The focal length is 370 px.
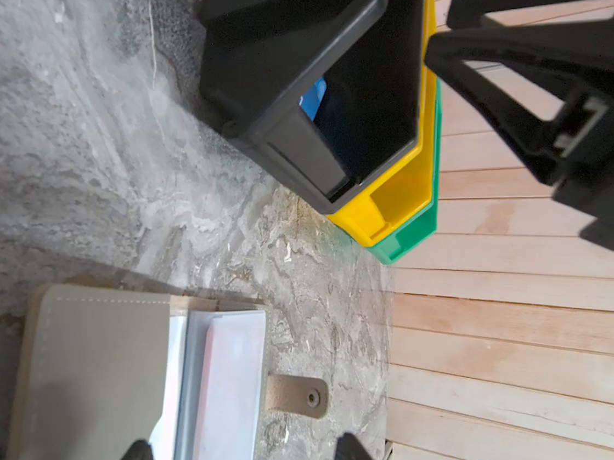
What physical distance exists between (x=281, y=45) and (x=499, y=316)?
74.0cm

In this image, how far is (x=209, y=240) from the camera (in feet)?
0.563

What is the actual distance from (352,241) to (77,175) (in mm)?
339

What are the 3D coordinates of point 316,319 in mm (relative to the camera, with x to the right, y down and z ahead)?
(5, 73, 320)

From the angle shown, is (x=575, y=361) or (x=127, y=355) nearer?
(x=127, y=355)

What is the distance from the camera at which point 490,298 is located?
765 millimetres

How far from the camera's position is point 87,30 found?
10.8 centimetres

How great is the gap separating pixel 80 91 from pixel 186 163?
0.054 meters

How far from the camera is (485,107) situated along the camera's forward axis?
19.6 centimetres

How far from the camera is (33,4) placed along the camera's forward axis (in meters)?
0.092

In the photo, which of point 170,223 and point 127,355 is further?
point 170,223

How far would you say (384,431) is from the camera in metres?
0.674

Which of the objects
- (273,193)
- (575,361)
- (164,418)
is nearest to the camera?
(164,418)

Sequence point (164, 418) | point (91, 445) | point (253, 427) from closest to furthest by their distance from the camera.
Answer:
point (91, 445) → point (164, 418) → point (253, 427)

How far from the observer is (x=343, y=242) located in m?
0.392

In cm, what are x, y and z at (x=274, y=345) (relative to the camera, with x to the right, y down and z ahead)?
(-2.4, 7.2, 24.1)

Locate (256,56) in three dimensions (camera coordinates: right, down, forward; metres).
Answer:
(-0.022, -0.065, 0.150)

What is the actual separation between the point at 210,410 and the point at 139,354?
52 millimetres

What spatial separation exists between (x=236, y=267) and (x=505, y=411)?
0.717m

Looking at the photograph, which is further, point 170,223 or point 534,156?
point 534,156

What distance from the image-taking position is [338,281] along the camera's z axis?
1.246 feet

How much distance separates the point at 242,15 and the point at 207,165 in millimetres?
60

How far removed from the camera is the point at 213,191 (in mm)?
174
